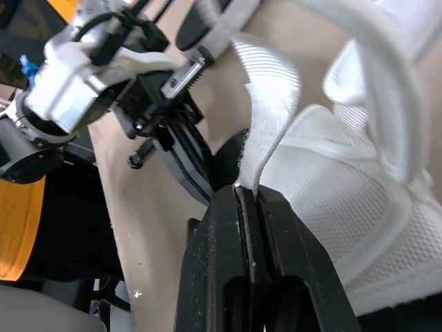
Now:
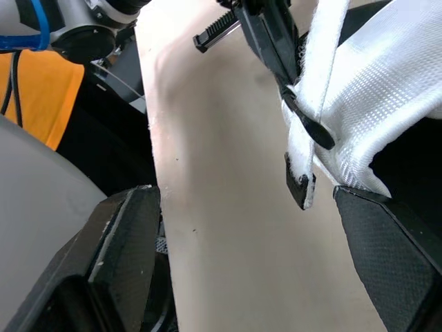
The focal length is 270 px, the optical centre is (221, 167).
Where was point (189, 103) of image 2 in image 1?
[141, 201]
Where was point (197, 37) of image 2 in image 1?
[130, 158]
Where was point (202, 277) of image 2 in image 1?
out of view
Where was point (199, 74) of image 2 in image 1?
[145, 169]
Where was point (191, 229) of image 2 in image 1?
out of view
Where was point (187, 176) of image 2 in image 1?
[150, 281]
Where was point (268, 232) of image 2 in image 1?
out of view
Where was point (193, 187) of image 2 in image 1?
[157, 294]
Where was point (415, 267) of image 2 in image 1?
on the gripper
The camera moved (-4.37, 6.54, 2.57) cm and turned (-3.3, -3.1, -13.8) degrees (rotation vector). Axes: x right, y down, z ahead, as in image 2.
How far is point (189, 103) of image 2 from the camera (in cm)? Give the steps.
In image 1: (141, 201)
Lens distortion: small
Without the rotation = (141, 201) rotated by (3.3, 3.1, 13.8) degrees = (153, 167)
Shift in y = 167 - 103 = 64 px
Pixels from centre = 167 - 167 = 0 px
Depth = (focal length * move down - pixels from centre * move ahead) / shift = (270 * 6.54 - 0 * 2.57) / 64 = (1765.8 - 0) / 64 = 1765.8 / 64 = 27.6 cm
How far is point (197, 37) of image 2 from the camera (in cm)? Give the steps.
In image 1: (130, 158)
Lens distortion: small
Without the rotation = (130, 158) rotated by (3.3, 3.1, 13.8) degrees = (152, 123)
Shift in y = 123 - 37 = 86 px
Pixels from centre = 123 - 167 = -44 px
Depth = (focal length * move down - pixels from centre * move ahead) / shift = (270 * 6.54 - (-44) * 2.57) / 86 = (1765.8 - (-113.08)) / 86 = 1878.88 / 86 = 21.8 cm
